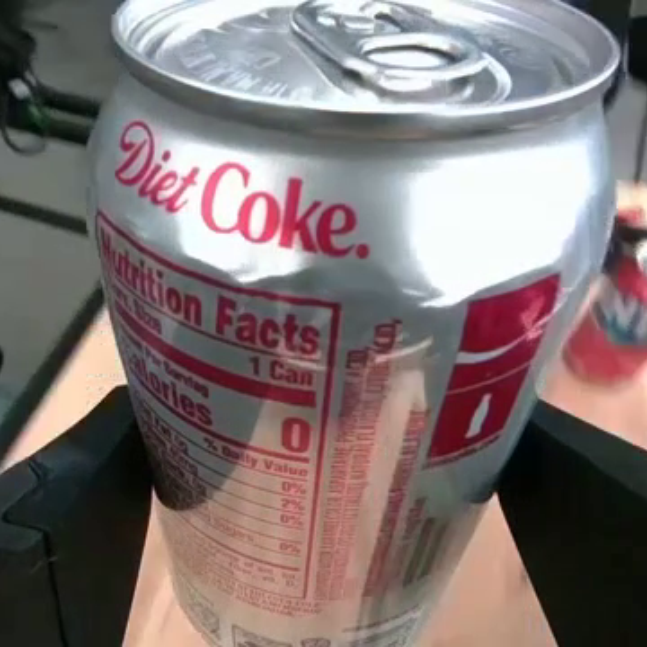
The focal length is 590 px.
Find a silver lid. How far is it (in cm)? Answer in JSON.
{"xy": [408, 69], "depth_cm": 5.7}
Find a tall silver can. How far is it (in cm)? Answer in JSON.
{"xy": [353, 189], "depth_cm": 5.2}
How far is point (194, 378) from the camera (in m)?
0.064
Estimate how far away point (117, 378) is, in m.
0.479
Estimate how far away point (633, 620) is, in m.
0.067
